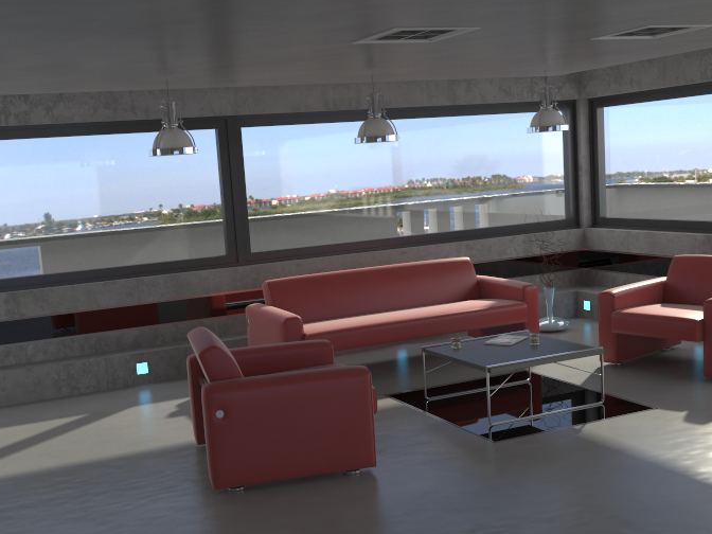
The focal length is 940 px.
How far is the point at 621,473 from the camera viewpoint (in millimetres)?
5571

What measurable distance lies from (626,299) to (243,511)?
4344mm

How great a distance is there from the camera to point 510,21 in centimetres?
535

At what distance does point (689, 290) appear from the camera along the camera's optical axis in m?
8.41

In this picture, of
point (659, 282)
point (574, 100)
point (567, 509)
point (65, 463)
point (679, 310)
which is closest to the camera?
point (567, 509)

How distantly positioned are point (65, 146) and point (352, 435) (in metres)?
4.56

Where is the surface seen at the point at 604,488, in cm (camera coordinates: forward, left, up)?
(533, -140, -126)

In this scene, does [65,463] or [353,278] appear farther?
[353,278]

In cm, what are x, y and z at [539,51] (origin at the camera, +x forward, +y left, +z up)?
(710, -136, 160)

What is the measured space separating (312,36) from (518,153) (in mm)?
5916

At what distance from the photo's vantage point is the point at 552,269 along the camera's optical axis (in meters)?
10.1

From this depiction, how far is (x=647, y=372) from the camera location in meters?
7.99

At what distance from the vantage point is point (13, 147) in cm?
852

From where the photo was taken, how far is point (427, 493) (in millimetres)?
5418

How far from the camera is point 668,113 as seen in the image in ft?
33.0

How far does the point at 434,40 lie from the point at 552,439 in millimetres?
2716

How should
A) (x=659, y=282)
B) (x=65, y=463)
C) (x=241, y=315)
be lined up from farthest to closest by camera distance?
1. (x=241, y=315)
2. (x=659, y=282)
3. (x=65, y=463)

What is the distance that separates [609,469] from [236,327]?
4.69 meters

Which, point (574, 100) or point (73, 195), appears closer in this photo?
point (73, 195)

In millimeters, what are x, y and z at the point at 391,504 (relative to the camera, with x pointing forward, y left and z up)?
(5266, -200, -1341)

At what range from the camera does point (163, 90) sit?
8.93 m

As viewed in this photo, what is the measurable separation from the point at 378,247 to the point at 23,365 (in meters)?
3.84

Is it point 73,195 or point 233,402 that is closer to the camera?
point 233,402
